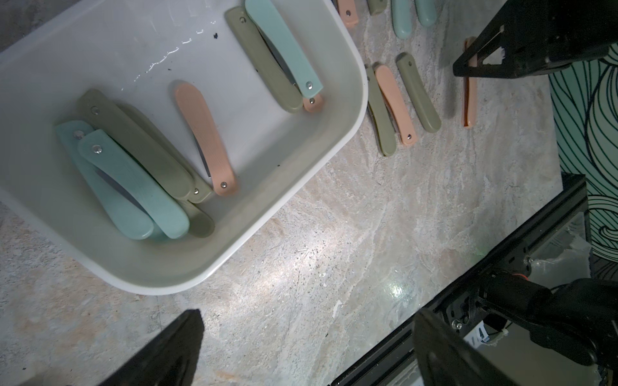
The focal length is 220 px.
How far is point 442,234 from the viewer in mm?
322

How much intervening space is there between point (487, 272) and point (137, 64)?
0.509 metres

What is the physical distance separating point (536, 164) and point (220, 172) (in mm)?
521

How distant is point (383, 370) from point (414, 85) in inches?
14.33

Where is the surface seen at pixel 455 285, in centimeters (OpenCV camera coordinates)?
(23.5, 13.1, 33.8)

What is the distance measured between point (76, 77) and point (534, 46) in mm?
376

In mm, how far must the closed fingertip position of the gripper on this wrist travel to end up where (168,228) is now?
148

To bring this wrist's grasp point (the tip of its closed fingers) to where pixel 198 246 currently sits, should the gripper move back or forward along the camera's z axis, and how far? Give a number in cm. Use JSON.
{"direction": "forward", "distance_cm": 10.3}

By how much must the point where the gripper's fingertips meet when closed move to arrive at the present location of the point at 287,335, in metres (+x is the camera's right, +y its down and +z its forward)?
(-0.020, 0.103, 0.160)

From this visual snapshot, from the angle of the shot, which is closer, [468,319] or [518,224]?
[468,319]

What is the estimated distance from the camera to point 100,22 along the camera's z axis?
0.133m

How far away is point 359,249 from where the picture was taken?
0.278 m

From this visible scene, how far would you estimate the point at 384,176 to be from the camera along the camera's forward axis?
28.0cm

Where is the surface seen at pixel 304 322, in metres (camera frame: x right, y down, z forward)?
(0.000, 0.142, 0.261)

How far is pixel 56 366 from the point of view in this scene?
187 mm

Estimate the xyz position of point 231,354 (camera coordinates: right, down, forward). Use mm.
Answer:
(-80, 161, 236)

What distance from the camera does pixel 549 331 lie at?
0.864 ft

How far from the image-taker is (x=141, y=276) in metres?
0.154

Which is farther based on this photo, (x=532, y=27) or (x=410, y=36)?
(x=410, y=36)

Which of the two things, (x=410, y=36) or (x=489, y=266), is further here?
(x=489, y=266)

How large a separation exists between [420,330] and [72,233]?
20.5cm

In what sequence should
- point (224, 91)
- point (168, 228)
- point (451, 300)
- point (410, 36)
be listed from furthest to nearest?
point (451, 300) > point (410, 36) > point (224, 91) > point (168, 228)

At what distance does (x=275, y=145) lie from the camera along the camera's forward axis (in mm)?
226

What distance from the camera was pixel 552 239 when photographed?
40.6 centimetres

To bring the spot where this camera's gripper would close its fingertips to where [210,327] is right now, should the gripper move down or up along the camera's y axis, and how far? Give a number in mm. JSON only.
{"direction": "down", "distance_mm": 78}

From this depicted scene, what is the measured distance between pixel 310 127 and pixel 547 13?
0.221 m

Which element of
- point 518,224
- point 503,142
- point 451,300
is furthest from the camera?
point 518,224
